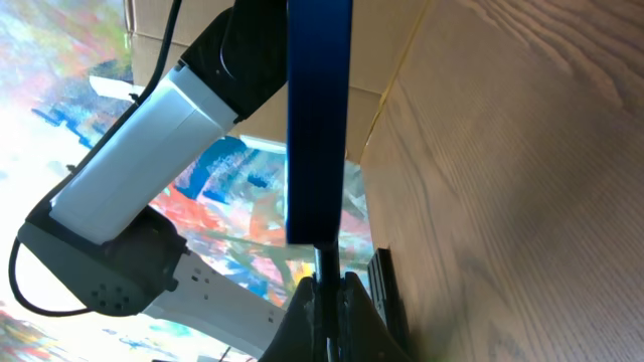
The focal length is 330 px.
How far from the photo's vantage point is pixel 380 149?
0.760 meters

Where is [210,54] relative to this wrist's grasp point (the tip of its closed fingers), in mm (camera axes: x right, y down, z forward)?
(-69, -115, 115)

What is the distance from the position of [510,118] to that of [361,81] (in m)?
0.466

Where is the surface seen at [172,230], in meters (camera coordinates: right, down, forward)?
(-0.159, 0.056, 0.354)

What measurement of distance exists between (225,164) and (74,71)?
1.381 feet

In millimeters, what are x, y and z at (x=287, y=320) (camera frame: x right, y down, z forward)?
(-7, 31, 71)

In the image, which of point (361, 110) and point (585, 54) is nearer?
point (585, 54)

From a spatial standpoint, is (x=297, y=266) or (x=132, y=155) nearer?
(x=132, y=155)

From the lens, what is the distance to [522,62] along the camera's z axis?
352mm

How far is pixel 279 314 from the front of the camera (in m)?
0.397

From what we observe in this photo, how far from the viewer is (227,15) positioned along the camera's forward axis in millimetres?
202

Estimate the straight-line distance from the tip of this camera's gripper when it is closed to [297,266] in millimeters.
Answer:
1191

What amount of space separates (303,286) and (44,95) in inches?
40.72

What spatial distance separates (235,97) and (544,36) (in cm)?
31.9

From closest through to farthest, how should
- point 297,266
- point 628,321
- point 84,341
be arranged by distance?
point 628,321, point 297,266, point 84,341

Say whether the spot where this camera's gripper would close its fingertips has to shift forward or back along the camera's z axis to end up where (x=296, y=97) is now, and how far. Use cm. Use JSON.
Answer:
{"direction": "back", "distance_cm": 4.3}

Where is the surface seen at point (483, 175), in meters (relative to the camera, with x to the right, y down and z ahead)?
(0.192, -0.004, 0.380)

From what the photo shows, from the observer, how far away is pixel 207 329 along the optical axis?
0.344 metres

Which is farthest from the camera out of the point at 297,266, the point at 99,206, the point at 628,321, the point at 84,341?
the point at 84,341

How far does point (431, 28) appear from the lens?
61.5cm

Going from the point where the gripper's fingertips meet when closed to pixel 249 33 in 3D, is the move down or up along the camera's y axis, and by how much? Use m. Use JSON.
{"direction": "up", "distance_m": 0.124}

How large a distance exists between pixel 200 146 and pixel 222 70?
0.208 feet

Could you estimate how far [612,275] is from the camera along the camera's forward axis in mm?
224

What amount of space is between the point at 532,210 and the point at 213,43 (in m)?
0.304

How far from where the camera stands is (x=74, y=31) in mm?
721

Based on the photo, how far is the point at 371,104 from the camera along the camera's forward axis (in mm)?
808
